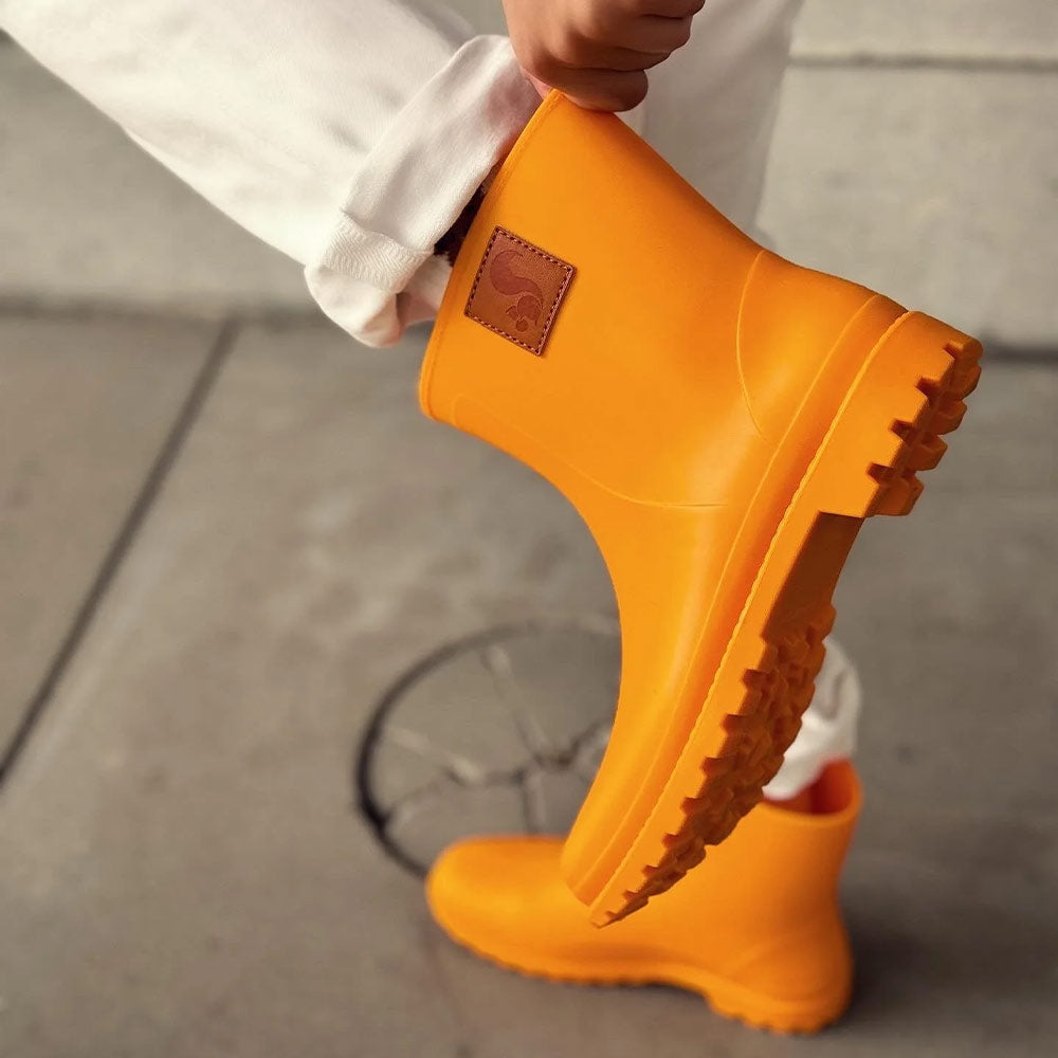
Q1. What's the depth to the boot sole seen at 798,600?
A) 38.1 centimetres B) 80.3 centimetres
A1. B) 80.3 centimetres

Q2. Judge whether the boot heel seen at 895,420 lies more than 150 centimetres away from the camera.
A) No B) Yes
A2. A) No

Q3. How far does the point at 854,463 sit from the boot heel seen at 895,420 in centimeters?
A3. 2.4 centimetres

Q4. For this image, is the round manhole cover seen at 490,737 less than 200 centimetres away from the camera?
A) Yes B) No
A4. A) Yes

